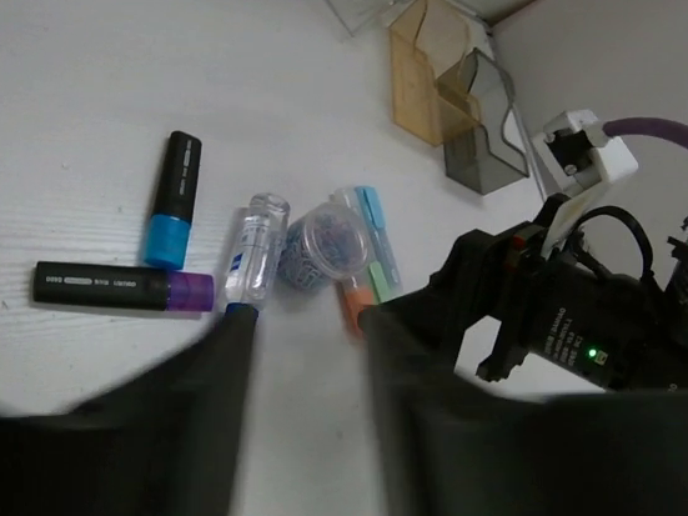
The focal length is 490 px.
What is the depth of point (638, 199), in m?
0.71
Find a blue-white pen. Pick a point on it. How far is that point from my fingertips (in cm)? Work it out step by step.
Where the fingertips would meet: pixel (307, 312), depth ≈ 14.9 cm
Blue-white pen: pixel (368, 196), depth ≈ 45.6 cm
Ahead = object depth - fingertip depth = 45.6 - 14.9 = 30.7 cm
Right of the fingertips ≈ 4.5 cm
Down from the fingertips ≈ -7.5 cm
Distance = sqrt(ahead^2 + right^2 + down^2) = sqrt(30.7^2 + 4.5^2 + (-7.5)^2) = 31.9 cm
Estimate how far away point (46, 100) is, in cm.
31.2
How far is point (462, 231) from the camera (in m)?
0.56
